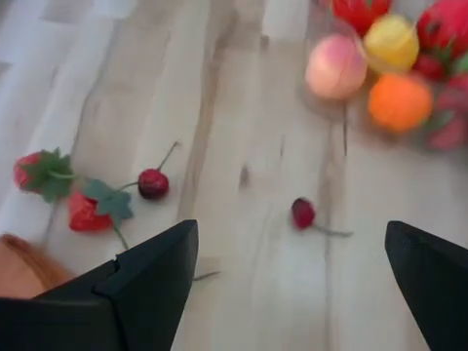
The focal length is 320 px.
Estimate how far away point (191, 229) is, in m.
0.099
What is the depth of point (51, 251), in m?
0.230
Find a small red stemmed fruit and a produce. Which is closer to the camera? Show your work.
Small red stemmed fruit: at (302, 209), depth ≈ 23.6 cm
Produce: at (391, 39), depth ≈ 26.0 cm
Compare the depths: 23.6 < 26.0
Closer: small red stemmed fruit
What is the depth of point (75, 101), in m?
0.277
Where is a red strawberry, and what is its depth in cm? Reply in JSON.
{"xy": [85, 220], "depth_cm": 21.6}
